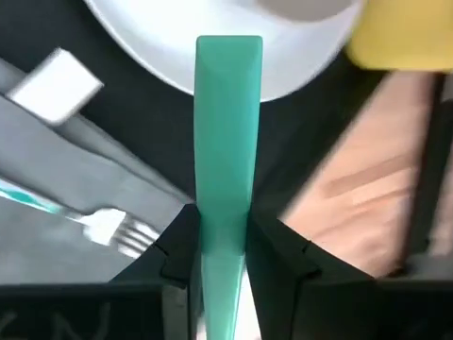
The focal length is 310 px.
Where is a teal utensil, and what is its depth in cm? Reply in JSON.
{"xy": [229, 55], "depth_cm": 7.1}
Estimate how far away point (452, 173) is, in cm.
53.5
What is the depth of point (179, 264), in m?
0.065
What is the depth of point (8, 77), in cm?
18.0
